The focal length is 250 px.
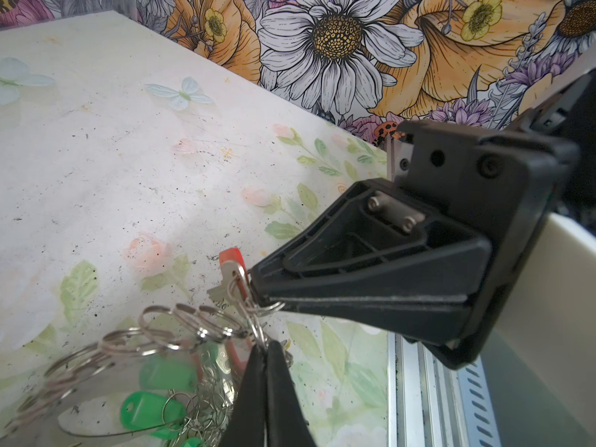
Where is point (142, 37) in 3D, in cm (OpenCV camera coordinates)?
(-33.8, -38.0, 49.5)

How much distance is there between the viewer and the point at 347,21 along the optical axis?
522 mm

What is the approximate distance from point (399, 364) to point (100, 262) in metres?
0.337

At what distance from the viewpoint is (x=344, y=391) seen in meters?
0.257

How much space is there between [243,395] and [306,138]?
1.579ft

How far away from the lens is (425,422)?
28.2 cm

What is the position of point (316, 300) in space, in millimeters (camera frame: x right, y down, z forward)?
(6, 26, 94)

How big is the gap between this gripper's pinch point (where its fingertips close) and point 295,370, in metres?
0.176

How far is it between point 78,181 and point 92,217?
2.15 inches

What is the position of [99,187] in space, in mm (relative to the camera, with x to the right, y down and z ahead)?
(-235, -40, 267)

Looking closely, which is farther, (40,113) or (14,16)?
(14,16)

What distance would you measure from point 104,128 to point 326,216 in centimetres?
36.6

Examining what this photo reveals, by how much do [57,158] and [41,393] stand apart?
0.239m

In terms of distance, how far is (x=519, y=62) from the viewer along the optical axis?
51.1 cm

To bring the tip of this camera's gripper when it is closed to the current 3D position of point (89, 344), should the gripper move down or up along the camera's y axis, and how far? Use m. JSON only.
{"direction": "down", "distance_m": 0.045}

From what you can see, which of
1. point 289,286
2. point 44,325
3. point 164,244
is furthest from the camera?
point 164,244

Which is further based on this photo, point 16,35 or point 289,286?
point 16,35

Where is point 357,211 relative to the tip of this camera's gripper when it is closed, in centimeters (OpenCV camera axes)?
(4.1, -5.3, 3.2)

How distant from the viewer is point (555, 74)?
50.9 cm

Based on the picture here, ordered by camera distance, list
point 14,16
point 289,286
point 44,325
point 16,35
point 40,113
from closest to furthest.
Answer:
point 289,286 → point 44,325 → point 40,113 → point 16,35 → point 14,16

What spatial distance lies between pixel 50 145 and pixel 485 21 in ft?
2.347

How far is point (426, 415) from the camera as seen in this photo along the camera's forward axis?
287 mm

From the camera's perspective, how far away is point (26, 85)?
305 millimetres

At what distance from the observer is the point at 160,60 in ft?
1.542

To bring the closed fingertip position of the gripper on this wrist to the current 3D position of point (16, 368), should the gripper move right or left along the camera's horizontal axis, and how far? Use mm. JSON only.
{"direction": "left", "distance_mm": 194}

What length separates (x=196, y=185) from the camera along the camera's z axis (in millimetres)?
326

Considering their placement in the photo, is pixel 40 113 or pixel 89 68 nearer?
pixel 40 113
